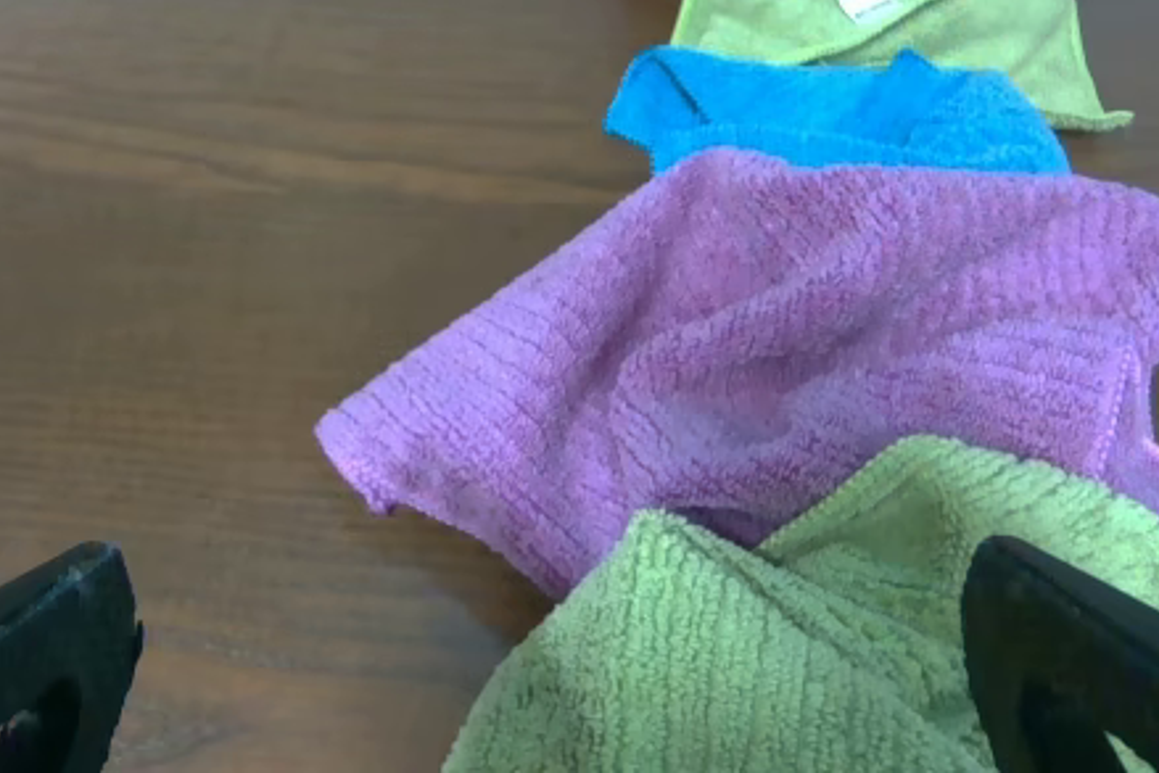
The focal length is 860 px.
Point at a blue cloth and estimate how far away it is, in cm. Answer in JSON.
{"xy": [909, 114], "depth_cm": 31.7}
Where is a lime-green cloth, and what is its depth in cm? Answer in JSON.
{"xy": [729, 658], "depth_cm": 14.2}
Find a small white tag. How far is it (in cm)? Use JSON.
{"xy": [869, 3], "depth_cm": 34.9}
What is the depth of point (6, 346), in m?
0.26
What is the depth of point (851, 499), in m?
0.18
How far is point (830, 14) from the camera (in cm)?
34.8
